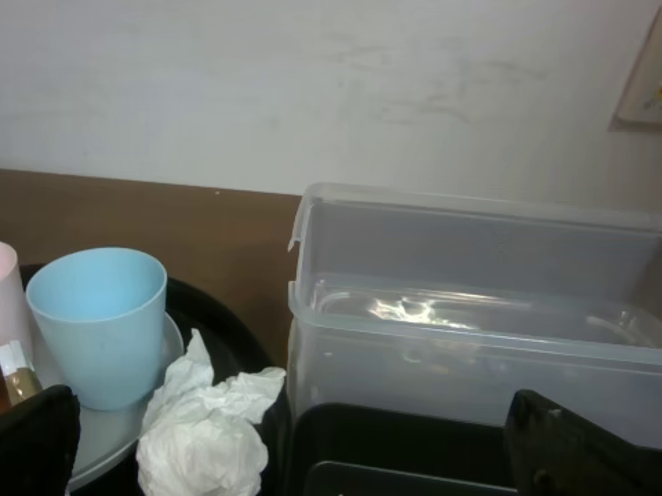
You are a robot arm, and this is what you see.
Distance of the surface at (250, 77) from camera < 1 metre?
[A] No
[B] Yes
B

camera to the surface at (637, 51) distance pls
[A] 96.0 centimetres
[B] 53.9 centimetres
B

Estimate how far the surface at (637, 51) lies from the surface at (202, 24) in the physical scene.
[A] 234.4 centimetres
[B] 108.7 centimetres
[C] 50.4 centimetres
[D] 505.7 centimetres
C

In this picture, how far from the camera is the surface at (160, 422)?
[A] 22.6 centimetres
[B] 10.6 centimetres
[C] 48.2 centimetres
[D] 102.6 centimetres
A

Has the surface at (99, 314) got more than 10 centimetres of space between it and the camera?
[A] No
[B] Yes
B

